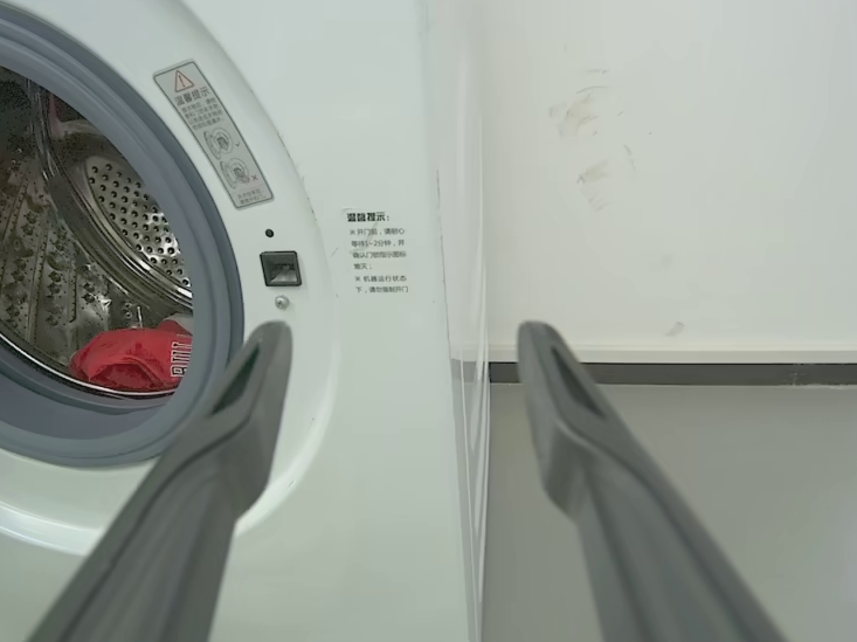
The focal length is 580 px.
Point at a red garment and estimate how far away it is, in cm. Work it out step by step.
Pixel: (131, 360)
Opposite edges: (131, 329), (131, 391)
Size in the image = 391 - 329 = 62 px
Actual size ≈ 5.7 cm
Distance = focal length * actual size / size in the image = 580 * 5.7 / 62 = 53.3 cm
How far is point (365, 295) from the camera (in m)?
0.319
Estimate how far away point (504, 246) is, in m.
0.936
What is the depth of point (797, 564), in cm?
65.6
